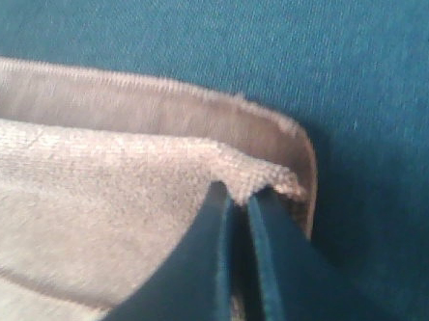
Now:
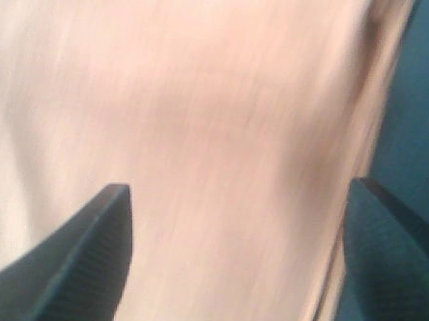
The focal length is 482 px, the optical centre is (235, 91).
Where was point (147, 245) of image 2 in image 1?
out of view
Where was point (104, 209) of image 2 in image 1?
on the gripper
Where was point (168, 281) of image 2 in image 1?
out of view
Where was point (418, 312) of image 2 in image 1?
on the gripper
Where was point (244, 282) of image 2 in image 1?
out of view
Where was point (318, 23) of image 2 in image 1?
hidden
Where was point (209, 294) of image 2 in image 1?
out of view
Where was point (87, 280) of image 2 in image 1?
on the gripper
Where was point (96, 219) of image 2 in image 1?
on the gripper
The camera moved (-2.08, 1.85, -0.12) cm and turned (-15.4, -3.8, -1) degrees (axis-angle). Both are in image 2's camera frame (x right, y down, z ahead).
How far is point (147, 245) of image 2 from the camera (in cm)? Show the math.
Same point in image 1: out of view, so can't triangulate
Estimated depth ~ 20.0 cm
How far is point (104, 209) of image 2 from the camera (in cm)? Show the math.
Same point in image 1: it moves with the camera, so can't triangulate
Estimated depth ~ 9.9 cm
